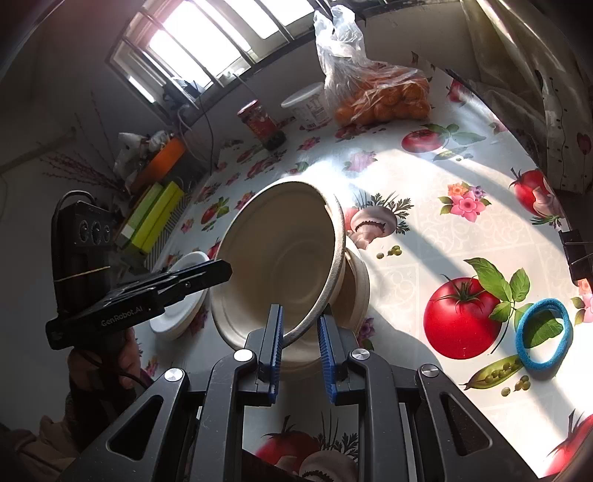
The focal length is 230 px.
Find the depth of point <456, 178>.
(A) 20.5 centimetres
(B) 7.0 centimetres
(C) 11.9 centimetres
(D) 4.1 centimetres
A

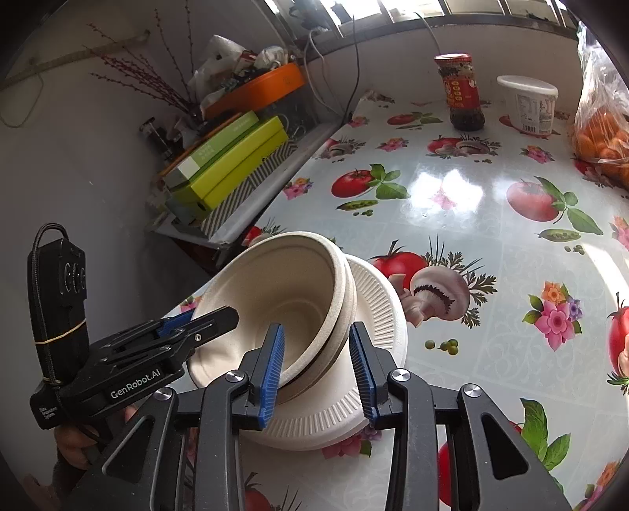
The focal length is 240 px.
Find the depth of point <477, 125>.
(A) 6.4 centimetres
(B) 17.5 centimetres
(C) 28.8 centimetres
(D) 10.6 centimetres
C

